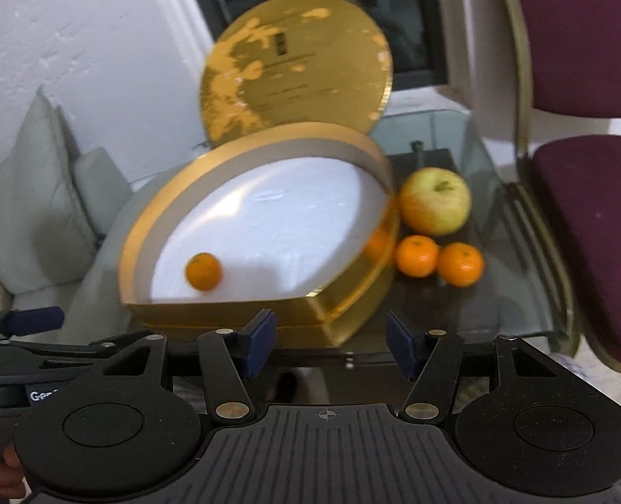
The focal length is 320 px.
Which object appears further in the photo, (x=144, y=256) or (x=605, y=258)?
(x=144, y=256)

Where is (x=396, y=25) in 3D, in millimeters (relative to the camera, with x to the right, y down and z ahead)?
(170, -470, 530)

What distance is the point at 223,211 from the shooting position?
483 mm

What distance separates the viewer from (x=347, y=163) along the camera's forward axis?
45.9 centimetres

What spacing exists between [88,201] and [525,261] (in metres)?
0.870

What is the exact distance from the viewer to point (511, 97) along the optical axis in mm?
457

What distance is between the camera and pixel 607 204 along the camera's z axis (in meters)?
0.285

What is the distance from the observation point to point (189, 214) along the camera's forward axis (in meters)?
0.511

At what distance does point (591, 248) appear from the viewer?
0.870ft

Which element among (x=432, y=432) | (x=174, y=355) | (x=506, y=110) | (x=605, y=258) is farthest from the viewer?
(x=506, y=110)

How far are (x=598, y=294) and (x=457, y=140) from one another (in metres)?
0.367

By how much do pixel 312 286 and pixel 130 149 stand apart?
643mm

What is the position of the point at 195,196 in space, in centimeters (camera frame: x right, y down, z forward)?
(-19.5, -9.2, 51.5)

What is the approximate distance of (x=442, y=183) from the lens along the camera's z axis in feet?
1.023

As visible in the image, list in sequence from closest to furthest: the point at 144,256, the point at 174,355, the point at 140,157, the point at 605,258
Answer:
1. the point at 174,355
2. the point at 605,258
3. the point at 144,256
4. the point at 140,157

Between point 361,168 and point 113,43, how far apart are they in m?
0.582

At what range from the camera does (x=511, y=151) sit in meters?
0.553

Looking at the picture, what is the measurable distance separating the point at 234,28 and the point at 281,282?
505 millimetres

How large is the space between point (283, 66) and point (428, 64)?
32.6 centimetres

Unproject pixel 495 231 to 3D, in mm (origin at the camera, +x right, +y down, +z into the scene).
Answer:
(231, -25, 357)

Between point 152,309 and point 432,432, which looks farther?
point 152,309

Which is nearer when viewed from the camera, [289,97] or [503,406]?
[503,406]

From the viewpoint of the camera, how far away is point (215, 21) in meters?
0.534
